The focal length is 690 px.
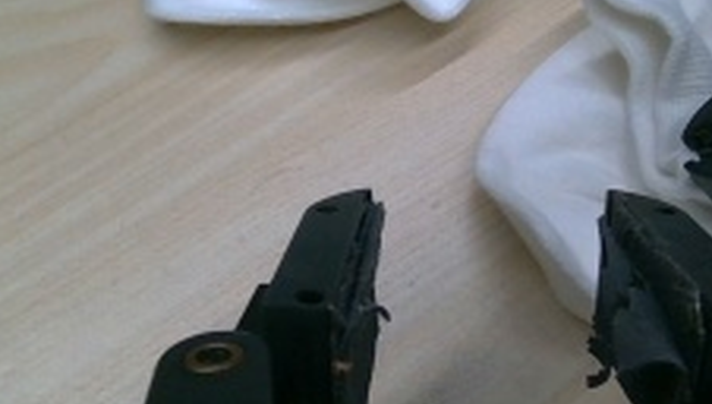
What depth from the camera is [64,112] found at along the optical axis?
0.17 metres

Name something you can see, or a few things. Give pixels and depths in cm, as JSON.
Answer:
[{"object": "sock", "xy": [615, 137], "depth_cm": 14.2}]

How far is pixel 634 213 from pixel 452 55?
0.10 m

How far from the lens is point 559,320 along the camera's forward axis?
131 mm

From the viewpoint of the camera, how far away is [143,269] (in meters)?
0.14

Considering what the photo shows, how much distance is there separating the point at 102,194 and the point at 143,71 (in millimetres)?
36

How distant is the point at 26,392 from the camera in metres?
0.13

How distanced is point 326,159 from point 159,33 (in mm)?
59

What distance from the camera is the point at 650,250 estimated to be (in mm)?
73

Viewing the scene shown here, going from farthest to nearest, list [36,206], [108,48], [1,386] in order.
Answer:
[108,48] > [36,206] > [1,386]

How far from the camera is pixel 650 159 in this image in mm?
133

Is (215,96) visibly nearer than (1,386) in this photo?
No

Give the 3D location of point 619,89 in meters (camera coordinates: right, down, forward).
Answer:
(0.059, -0.025, 0.147)

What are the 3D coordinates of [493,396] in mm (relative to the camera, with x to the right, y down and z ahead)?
(26, 36, 124)

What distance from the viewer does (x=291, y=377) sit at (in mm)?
67

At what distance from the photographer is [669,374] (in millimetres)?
64

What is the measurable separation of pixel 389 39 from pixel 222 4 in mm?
41

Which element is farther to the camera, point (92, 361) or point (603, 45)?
point (603, 45)
